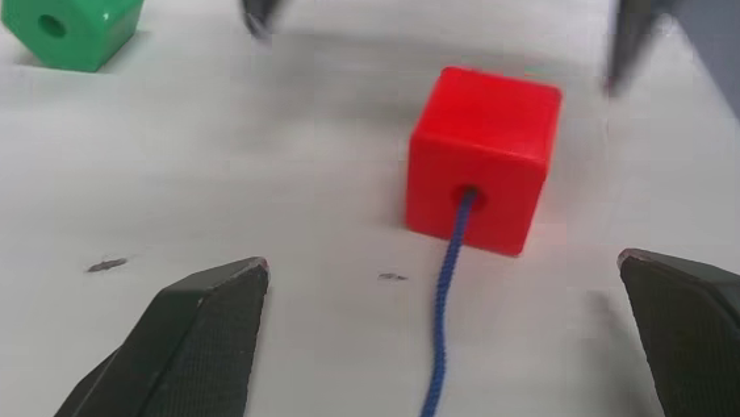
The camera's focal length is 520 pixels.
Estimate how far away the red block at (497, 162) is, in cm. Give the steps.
Actual size: about 2.8 cm
Opposite edges: (409, 140), (546, 175)
Size in the image = sqrt((546 - 409)^2 + (175 - 140)^2) = 141 px
Depth = focal length * actual size / size in the image = 520 * 2.8 / 141 = 10.3 cm
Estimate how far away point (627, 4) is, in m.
0.100
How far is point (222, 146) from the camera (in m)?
0.143
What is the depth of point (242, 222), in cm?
12.3
